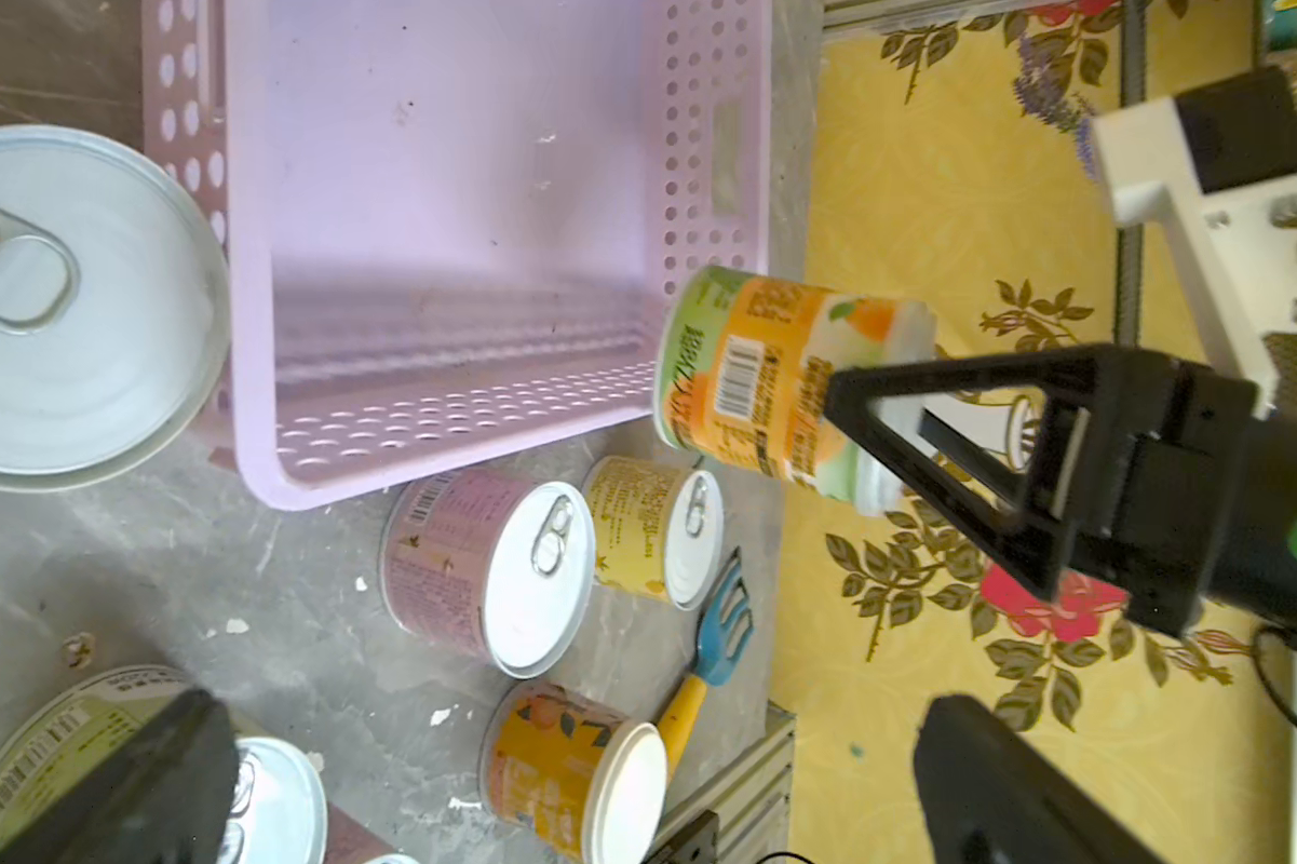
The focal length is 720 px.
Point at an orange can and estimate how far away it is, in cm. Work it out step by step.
Location: (576, 764)
Edges: (484, 746), (659, 816)
Span in pixels = √((659 − 484)² + (816 − 746)²) = 188 px
True span ≈ 9.3 cm
Depth = focal length × true span / span in pixels = 720 × 9.3 / 188 = 35.6 cm
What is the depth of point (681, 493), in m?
0.408
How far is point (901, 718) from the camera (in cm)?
71.8
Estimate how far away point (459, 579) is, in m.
0.286
